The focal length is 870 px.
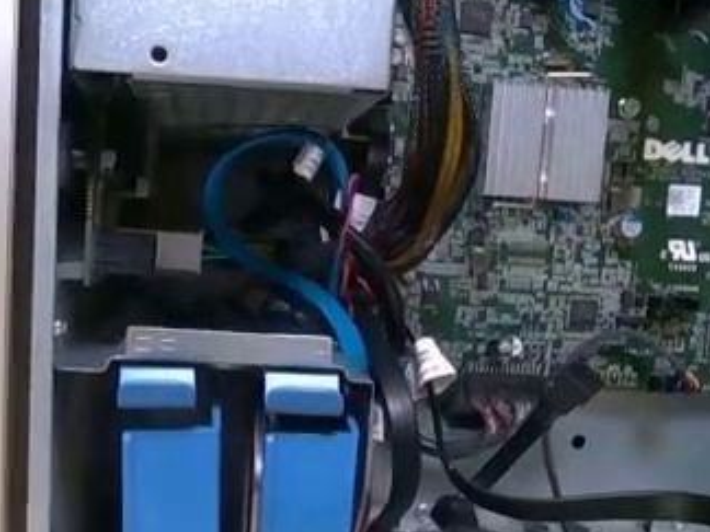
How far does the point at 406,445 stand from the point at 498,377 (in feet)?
0.380

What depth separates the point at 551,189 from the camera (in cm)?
32.4

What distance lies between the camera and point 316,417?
18.8 centimetres

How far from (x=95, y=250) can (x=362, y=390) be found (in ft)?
0.220

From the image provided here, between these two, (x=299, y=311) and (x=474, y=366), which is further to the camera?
(x=474, y=366)

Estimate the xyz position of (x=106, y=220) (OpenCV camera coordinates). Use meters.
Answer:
(-0.059, -0.011, 0.203)

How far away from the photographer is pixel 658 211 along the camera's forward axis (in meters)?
0.342

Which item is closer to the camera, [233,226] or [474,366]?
[233,226]

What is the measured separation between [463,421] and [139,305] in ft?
0.509

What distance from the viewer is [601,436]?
35.8cm

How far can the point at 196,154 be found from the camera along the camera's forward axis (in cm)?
25.1

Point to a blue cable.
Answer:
[318,298]

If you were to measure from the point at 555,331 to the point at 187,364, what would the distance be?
192 mm

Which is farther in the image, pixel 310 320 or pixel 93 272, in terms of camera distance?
pixel 310 320

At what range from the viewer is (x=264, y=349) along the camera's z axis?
0.599 ft

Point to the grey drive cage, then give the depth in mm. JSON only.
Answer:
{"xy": [141, 344], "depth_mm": 178}

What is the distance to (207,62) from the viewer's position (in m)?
0.168

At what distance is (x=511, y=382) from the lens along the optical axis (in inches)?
13.04

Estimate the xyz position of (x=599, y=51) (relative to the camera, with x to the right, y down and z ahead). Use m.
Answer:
(0.088, -0.078, 0.333)
